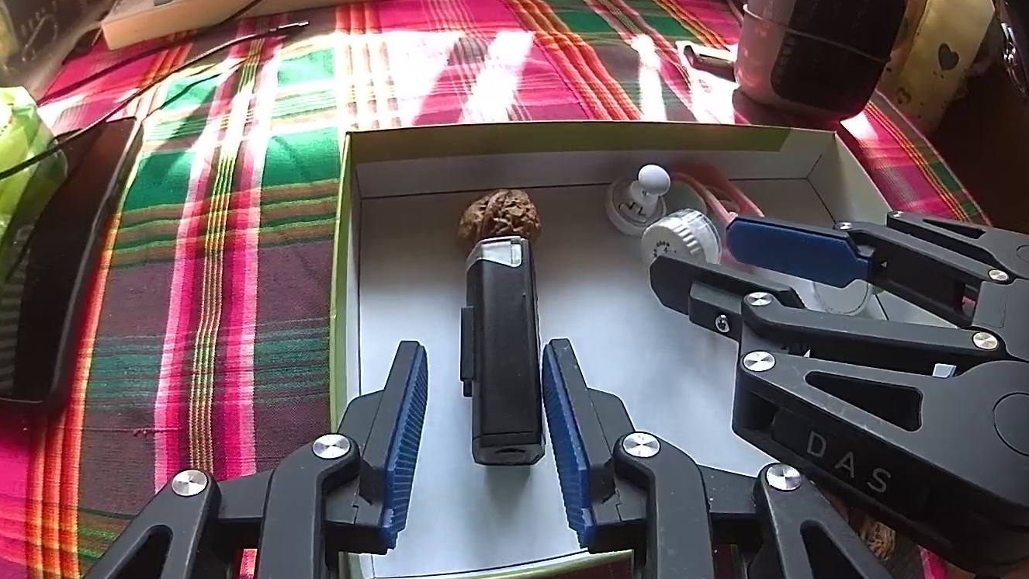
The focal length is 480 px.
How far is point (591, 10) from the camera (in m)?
0.340
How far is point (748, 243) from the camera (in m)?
0.161
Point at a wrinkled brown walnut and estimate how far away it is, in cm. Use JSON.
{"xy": [503, 214], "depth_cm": 16.2}
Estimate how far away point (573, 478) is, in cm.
7.8
